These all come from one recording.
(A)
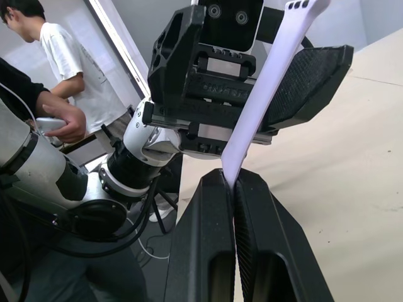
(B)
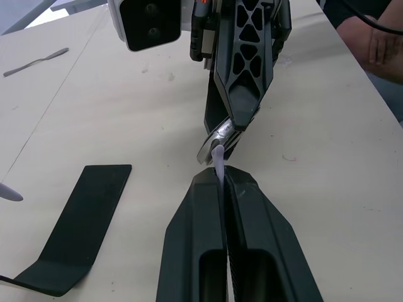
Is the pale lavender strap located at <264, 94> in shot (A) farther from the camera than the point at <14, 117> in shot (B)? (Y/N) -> N.
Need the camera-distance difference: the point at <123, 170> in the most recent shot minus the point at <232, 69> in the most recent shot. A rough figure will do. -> 12 cm.
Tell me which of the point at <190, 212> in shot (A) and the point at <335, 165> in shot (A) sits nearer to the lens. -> The point at <190, 212> in shot (A).
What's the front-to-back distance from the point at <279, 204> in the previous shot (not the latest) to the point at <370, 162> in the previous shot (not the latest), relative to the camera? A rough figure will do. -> 19 cm.
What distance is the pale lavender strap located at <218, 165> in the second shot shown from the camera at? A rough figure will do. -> 9 cm.
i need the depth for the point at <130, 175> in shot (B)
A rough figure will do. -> 24 cm.
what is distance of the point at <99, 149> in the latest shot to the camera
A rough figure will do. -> 27 cm.
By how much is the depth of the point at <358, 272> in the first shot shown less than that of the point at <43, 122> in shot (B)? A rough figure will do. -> 16 cm.
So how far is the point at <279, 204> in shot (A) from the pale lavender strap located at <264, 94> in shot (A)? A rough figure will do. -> 3 cm.
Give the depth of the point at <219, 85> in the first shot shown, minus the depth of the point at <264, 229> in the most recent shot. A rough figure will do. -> 7 cm.
